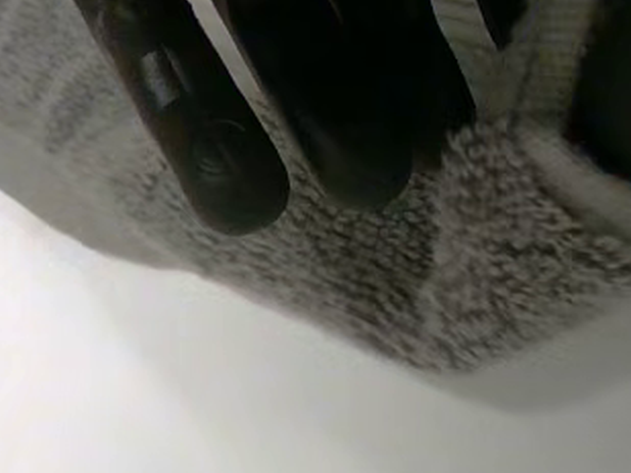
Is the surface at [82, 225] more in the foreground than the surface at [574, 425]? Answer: No.
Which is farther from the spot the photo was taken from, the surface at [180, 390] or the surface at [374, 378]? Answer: The surface at [180, 390].
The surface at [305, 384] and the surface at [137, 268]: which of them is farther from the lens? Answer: The surface at [137, 268].
